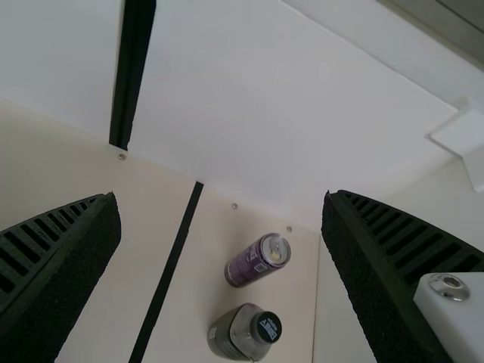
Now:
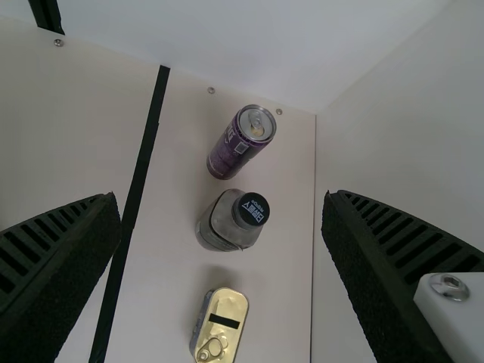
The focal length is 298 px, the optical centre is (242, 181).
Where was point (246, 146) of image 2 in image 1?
[265, 267]
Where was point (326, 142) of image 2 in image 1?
[328, 262]
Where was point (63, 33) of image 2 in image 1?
[126, 149]
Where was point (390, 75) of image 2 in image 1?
hidden
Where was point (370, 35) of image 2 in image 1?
[369, 186]
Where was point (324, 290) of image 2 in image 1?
out of view
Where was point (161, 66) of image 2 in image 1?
[197, 182]
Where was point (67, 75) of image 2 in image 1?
[123, 183]
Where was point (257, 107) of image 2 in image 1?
[277, 235]
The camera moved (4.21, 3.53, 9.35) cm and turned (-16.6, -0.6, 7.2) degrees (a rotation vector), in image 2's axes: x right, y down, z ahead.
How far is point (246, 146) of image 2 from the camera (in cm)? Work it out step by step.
In image 1: (265, 267)
Lens distortion: small
With the camera's turn undone = (265, 267) rotated by (16.6, 0.6, -7.2) degrees = (272, 175)
Disparity in y = 175 - 146 = 29 px
Pixels from centre = 175 - 181 = -6 px
Depth = (focal length × move down - pixels from centre × move ahead) / disparity = (298 × 3.53 - (-6) × 9.35) / 29 = (1051.94 - (-56.1)) / 29 = 1108.04 / 29 = 38.2 cm
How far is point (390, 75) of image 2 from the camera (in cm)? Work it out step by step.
In image 1: hidden, so can't triangulate
Depth by eye ≈ 43.8 cm
